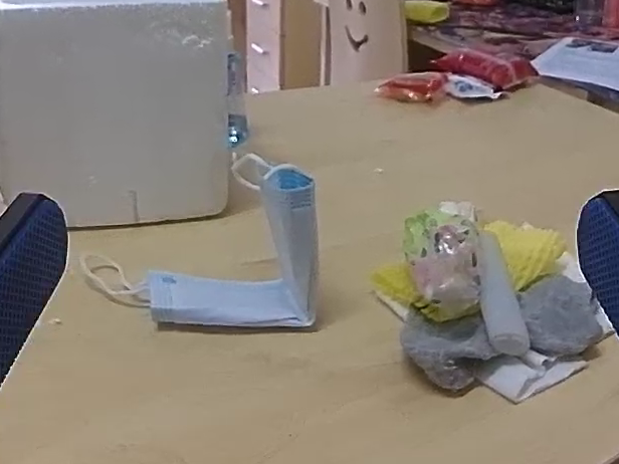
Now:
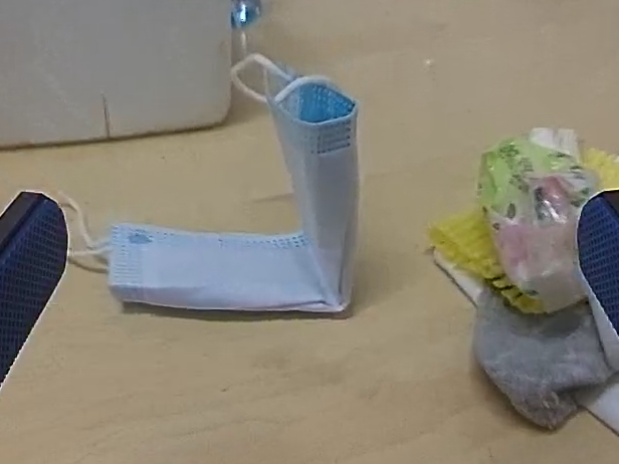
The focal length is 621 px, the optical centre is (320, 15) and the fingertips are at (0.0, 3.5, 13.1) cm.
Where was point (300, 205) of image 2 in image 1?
[279, 259]
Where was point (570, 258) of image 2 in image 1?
[460, 276]
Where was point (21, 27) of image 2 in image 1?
[75, 139]
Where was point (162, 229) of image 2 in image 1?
[183, 275]
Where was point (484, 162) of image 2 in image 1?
[406, 225]
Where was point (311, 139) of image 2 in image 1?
[285, 199]
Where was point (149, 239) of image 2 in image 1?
[175, 281]
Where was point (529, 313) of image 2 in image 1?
[439, 322]
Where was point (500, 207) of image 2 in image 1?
[416, 251]
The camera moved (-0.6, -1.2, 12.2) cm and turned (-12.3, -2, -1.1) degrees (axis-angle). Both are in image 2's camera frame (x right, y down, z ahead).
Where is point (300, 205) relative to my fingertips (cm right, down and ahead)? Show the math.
Match in image 1: (279, 259)
Lens distortion: too large to triangulate
Estimated depth ≈ 21.1 cm
Right of the camera ≈ -0.7 cm
Down from the camera ≈ 6.7 cm
From the fingertips = (right, down, depth) - fingertips = (-0.7, 6.7, 21.1) - (0.0, 3.5, 13.1) = (-0.7, 3.2, 8.0) cm
Is that point where the fingertips would close? no
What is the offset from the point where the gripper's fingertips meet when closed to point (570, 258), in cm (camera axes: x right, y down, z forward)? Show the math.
Match in image 1: (460, 276)
Lens distortion: noticeable, but triangulation still works here
With the camera's turn undone = (460, 276) rotated by (12.3, 2, 1.1) degrees = (470, 134)
Parallax in y = 134 - 258 = -124 px
Pixels from centre = 134 - 15 = 119 px
Depth = (focal length · move down - pixels from centre · move ahead) / parallax = (621 · (-1.2) - 119 · 12.2) / (-124) = (-745.2 - 1451.8) / (-124) = -2197 / (-124) = 17.7 cm
Right of the camera ≈ 8.0 cm
Down from the camera ≈ 7.8 cm
From the fingertips = (right, down, depth) - fingertips = (8.0, 7.8, 17.7) - (0.0, 3.5, 13.1) = (8.0, 4.3, 4.6) cm
Is that point where the fingertips would close? no
